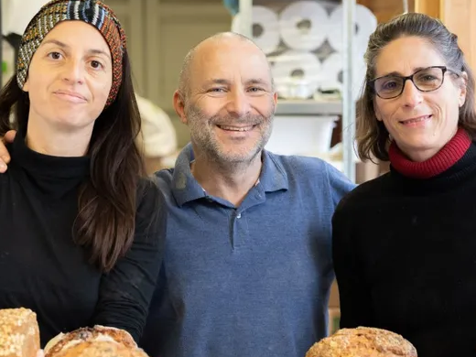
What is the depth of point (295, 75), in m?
3.172
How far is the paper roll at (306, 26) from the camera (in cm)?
318.6
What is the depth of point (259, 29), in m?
3.176
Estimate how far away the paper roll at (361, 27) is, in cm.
341.4
